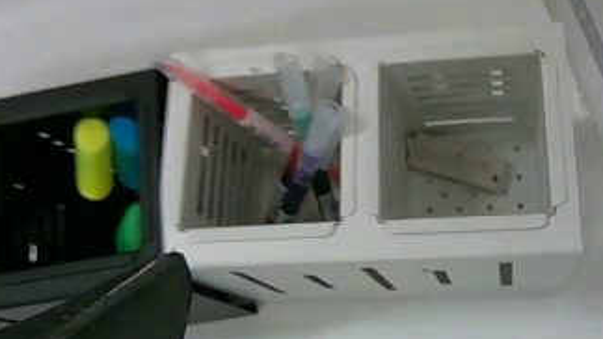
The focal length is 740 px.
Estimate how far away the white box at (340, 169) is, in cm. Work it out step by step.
Physical size ≈ 18.3 cm
Endpoints: (164, 178), (573, 158)
Size in the image = √((573 - 164)² + (178 - 158)²) = 409 px
Distance = focal length · physical size / size in the image = 740 · 18.3 / 409 = 33.1 cm
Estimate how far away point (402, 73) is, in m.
0.347
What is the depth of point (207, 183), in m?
0.362
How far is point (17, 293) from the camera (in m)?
0.329
